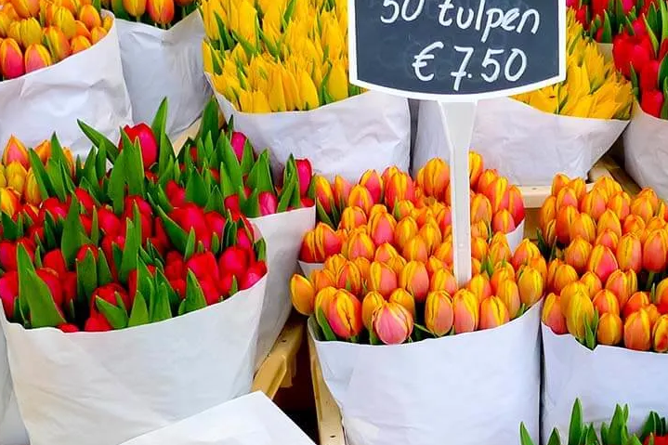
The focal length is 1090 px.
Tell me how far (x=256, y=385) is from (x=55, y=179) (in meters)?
0.38

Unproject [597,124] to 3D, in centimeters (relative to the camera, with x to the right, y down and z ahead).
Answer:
(39, -14, 162)

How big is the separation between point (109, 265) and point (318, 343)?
0.83 feet

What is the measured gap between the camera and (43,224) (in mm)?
1301

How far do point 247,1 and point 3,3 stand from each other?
0.39 meters

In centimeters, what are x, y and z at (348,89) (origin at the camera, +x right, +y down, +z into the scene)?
(2, -19, 153)

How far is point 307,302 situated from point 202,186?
21 centimetres

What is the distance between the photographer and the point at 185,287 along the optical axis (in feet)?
3.89

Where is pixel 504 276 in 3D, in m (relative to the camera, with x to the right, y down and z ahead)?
(0.19, 0.06, 1.24)

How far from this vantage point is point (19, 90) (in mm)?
1577

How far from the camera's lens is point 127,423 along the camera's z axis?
1.22 metres

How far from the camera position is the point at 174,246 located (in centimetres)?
128

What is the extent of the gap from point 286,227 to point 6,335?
15.3 inches

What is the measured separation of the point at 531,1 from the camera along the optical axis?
3.71ft

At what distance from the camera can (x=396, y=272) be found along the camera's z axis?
4.08 ft

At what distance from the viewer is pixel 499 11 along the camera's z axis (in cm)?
113

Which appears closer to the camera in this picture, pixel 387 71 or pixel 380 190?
pixel 387 71

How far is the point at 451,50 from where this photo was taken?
1.14 m

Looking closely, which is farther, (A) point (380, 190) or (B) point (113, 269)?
(A) point (380, 190)

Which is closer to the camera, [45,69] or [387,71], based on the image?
[387,71]

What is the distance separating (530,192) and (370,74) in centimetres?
55
